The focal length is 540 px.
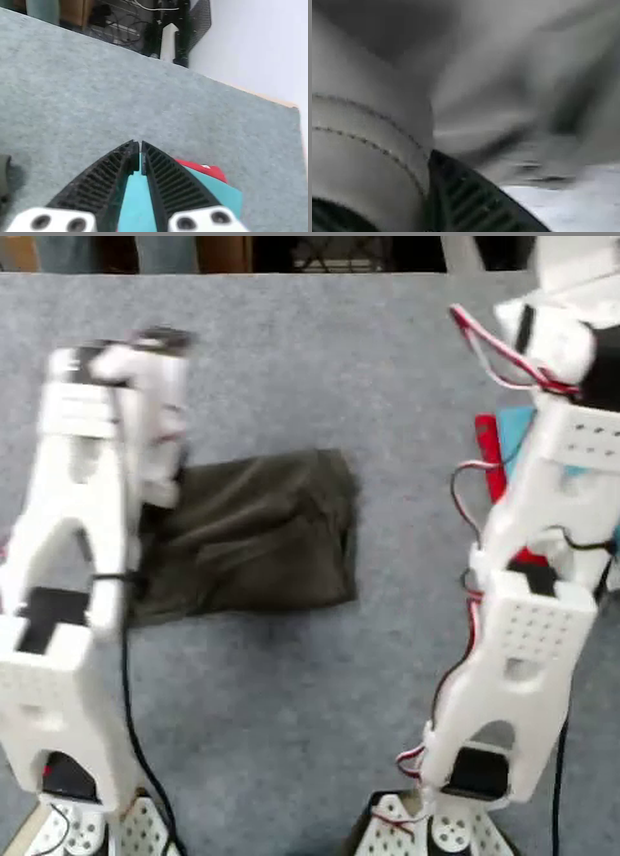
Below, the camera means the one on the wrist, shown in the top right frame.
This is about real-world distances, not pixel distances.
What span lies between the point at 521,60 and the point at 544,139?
0.03 m

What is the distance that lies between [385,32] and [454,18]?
0.078ft

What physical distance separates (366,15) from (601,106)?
0.289 feet

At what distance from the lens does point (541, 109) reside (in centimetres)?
19.6

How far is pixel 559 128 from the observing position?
0.20m

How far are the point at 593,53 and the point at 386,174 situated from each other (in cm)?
10.1

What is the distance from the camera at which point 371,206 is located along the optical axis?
4.23 inches

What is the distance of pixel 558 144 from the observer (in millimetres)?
203

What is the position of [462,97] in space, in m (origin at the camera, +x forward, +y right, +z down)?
(0.192, -0.001, -0.007)

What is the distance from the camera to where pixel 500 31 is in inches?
7.16

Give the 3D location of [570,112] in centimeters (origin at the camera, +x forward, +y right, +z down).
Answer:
(19.8, 3.7, -0.1)

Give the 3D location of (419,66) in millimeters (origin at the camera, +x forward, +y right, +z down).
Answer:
(187, -16, -17)

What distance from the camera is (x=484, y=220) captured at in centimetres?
10.2

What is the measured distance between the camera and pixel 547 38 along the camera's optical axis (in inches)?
7.24

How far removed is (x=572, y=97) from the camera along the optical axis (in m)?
0.20

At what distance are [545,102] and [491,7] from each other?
40 mm

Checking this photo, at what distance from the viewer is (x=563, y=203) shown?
0.23 m
